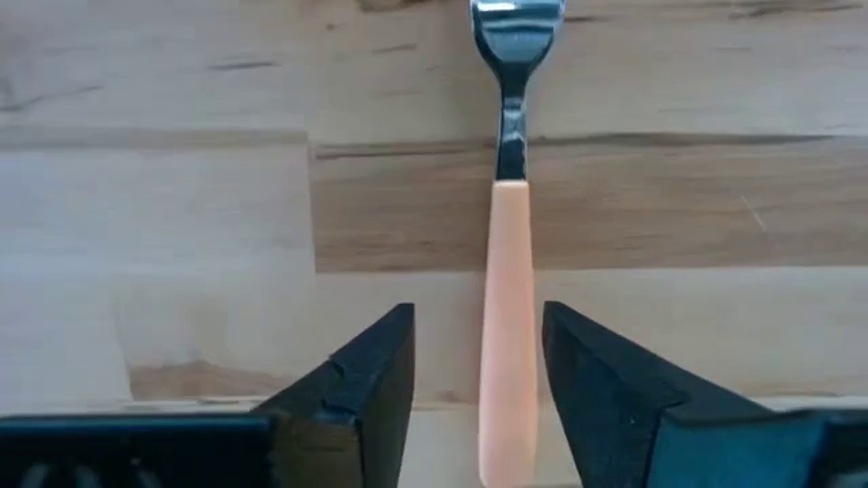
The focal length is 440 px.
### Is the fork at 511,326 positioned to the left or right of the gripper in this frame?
right

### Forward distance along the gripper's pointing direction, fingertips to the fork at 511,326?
0.025 metres

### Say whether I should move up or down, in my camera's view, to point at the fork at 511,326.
down

